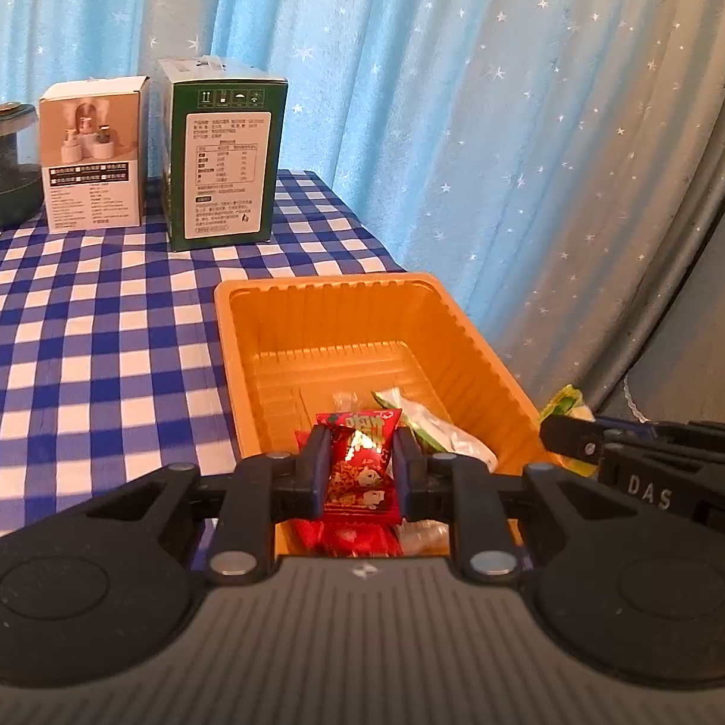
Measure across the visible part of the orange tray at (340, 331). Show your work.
Real size ≈ 21.7 cm
Edge pixels: (223, 357), (511, 375)
Size in pixels = √((511 - 223)² + (375 - 357)²) = 289 px
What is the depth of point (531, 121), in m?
0.783
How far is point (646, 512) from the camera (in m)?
0.066
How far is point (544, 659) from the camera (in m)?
0.039
